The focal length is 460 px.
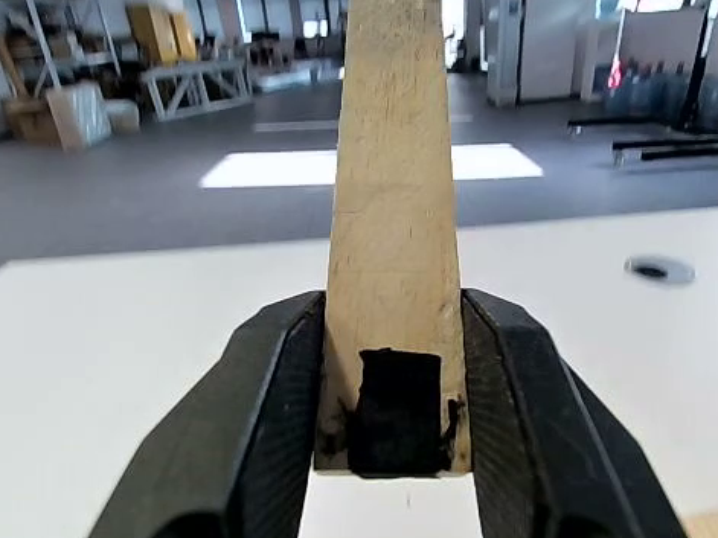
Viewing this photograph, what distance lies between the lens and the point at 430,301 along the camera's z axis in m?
0.093

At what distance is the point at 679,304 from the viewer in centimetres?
35.4

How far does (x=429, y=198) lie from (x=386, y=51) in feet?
0.167

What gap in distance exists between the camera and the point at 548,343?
0.225 ft

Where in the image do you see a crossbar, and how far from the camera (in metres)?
[392,157], 0.111 metres

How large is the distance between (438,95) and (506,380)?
0.275 feet

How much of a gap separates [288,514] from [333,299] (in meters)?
0.039

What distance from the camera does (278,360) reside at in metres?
0.070

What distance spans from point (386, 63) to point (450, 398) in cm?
9.1

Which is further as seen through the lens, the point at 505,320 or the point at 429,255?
the point at 429,255

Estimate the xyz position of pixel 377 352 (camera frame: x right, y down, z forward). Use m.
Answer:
(0.004, 0.016, 0.089)

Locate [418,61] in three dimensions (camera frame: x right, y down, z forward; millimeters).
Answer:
(16, -57, 126)

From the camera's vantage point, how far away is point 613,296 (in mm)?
375

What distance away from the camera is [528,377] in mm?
63

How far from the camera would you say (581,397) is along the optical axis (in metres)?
0.060

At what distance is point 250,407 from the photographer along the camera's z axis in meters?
0.062
